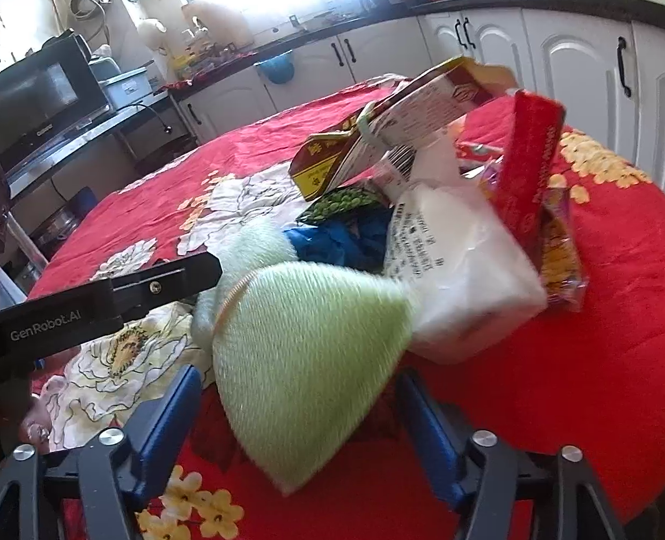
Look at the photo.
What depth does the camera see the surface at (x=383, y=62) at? About 136.4 centimetres from the camera.
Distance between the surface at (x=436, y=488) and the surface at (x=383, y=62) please ~169.6 centimetres
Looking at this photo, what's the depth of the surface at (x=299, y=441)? It's about 10.5 centimetres away.
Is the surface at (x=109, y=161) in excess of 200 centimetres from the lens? no
